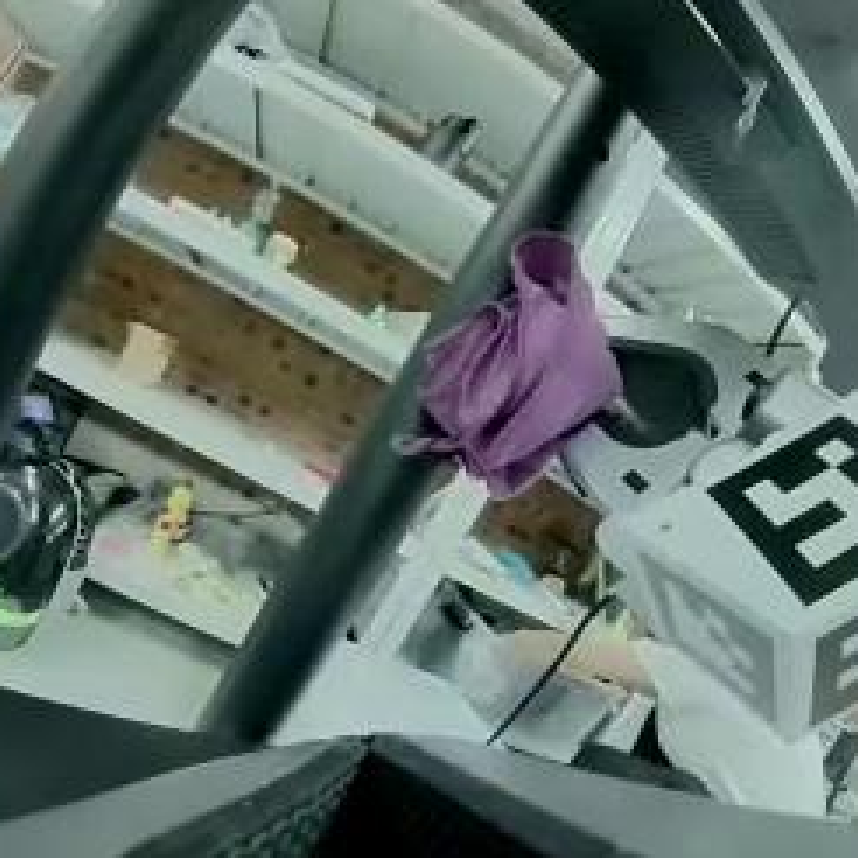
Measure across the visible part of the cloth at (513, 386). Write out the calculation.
True size ≈ 8.9 cm
Edges: (456, 456), (590, 294)
Apparent size = √((590 - 456)² + (456 - 294)²) = 210 px
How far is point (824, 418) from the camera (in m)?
0.128
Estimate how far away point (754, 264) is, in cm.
26.0
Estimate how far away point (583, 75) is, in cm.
24.7
